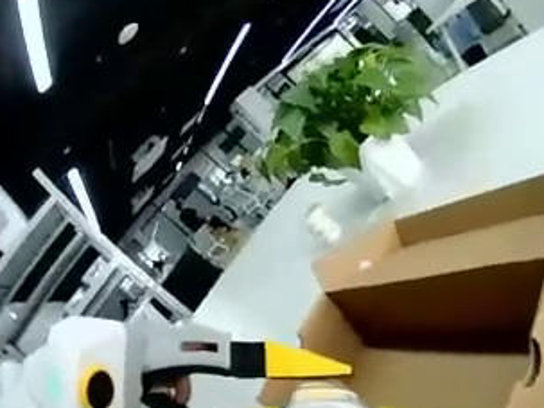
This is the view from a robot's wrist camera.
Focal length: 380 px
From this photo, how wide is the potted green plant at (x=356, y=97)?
Maybe 16.2 cm.

